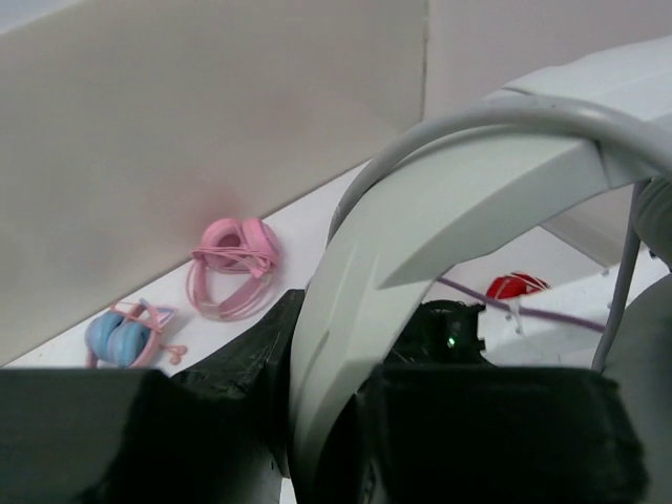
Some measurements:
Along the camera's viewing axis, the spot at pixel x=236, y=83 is 27.9 inches out.
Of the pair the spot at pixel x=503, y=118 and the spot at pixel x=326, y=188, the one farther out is the spot at pixel x=326, y=188.
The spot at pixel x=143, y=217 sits 30.0 inches from the camera.
